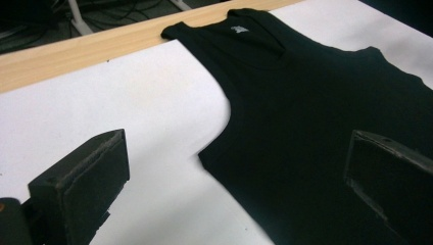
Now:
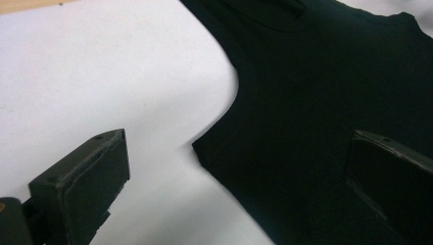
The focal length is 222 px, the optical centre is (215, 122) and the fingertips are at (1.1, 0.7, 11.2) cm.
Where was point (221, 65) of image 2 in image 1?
[219, 99]
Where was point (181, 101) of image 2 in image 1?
[190, 126]
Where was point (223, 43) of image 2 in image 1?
[221, 82]
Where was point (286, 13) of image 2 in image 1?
[270, 55]
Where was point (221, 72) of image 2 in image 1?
[218, 104]
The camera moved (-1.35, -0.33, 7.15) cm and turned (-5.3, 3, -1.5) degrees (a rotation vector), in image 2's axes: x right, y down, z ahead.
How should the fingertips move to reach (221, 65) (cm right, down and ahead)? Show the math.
Same point in image 1: (219, 99)
Lens distortion: small, but the parallax is too slight for a reliable depth
Depth by eye ≈ 19.0 cm
Right of the camera = (x − centre x) × depth / focal length = (221 − 215) × 19.0 / 222 = 0.5 cm
Down from the camera = (y − centre y) × depth / focal length = (65 − 122) × 19.0 / 222 = -4.9 cm
From the fingertips = (right, down, depth) − fingertips = (0.5, -4.9, 19.0) − (1.1, 0.7, 11.2) = (-0.6, -5.6, 7.8) cm
Between the fingers? no
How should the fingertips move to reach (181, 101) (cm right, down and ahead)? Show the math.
Same point in image 1: (190, 126)
Lens distortion: small
With the camera's turn undone = (190, 126) rotated by (5.3, -3, 1.5) degrees = (178, 105)
Disparity in y = 105 − 101 = 4 px, too small to triangulate
Depth by eye ≈ 16.1 cm
Right of the camera = (x − centre x) × depth / focal length = (181 − 215) × 16.1 / 222 = -2.5 cm
Down from the camera = (y − centre y) × depth / focal length = (101 − 122) × 16.1 / 222 = -1.5 cm
From the fingertips = (right, down, depth) − fingertips = (-2.5, -1.5, 16.1) − (1.1, 0.7, 11.2) = (-3.6, -2.2, 4.9) cm
Between the fingers? no
